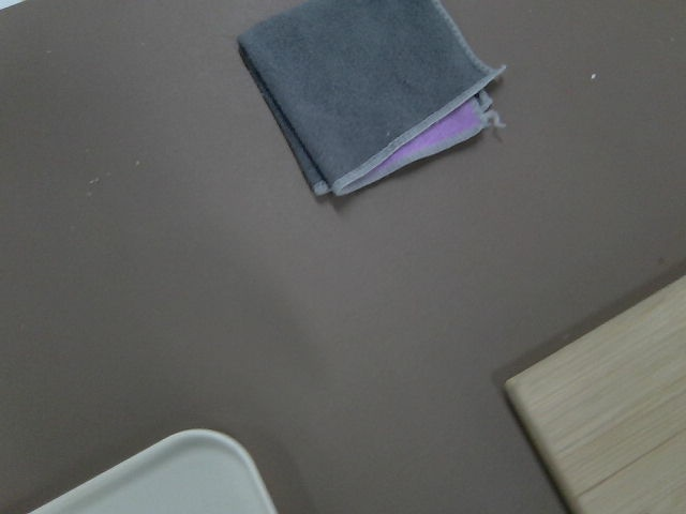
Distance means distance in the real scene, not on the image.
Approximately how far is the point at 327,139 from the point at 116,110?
13.6 centimetres

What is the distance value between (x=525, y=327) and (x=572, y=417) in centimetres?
5.3

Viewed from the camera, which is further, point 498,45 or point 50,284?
point 498,45

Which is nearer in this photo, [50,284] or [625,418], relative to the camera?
[625,418]

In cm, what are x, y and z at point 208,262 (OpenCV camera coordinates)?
(-8.1, 0.4, 29.4)

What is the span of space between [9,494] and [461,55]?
0.36 metres

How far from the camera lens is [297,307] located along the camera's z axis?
0.29 meters

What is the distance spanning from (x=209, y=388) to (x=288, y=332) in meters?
0.05

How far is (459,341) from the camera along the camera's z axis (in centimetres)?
28.7

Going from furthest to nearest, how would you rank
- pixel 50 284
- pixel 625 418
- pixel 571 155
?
pixel 571 155 → pixel 50 284 → pixel 625 418

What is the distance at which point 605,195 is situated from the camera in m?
0.30

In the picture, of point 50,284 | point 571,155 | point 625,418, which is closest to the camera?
point 625,418

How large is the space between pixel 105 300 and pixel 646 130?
34.8cm

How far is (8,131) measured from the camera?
0.31 metres

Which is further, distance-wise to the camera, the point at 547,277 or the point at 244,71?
the point at 244,71

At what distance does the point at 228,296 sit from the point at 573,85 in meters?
0.26

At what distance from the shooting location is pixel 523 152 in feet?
1.02

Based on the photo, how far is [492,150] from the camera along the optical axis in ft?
1.02

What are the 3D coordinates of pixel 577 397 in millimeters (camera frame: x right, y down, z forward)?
(125, 77, 266)

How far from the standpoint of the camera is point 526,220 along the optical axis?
0.30 meters

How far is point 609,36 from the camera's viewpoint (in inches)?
12.83

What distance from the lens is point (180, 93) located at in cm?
31.4

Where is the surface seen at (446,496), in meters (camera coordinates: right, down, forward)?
(0.056, 0.132, 0.271)
